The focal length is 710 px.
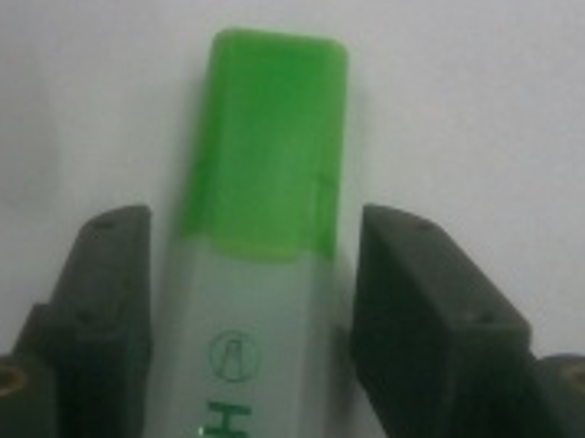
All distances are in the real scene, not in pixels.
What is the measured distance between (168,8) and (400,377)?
8.8 centimetres

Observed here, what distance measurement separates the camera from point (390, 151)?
0.128 metres

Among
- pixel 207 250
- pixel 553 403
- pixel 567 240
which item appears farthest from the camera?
pixel 567 240

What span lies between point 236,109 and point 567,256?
0.061 metres

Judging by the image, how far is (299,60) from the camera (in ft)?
0.341

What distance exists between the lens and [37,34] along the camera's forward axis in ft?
0.430

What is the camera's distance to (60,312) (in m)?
0.071

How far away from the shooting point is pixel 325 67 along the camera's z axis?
0.342 ft

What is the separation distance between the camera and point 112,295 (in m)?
0.074

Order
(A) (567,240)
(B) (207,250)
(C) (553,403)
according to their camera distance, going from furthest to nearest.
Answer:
(A) (567,240) → (B) (207,250) → (C) (553,403)

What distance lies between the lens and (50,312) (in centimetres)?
7.1

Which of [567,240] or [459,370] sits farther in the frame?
[567,240]

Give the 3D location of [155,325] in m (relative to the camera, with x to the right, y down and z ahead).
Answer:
(-0.018, 0.013, 0.088)

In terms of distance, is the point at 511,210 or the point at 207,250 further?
the point at 511,210

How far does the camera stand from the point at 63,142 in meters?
0.122

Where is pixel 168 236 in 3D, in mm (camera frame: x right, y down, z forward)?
(-20, 3, 110)

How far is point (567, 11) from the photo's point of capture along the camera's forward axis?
145 mm

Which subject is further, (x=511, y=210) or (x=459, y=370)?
(x=511, y=210)

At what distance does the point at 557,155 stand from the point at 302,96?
5.3 cm

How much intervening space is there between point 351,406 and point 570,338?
4.2 cm

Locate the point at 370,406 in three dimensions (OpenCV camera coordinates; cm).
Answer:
(1.0, 2.4, 9.5)

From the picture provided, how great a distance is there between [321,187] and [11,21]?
0.251ft

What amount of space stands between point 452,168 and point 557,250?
0.021m
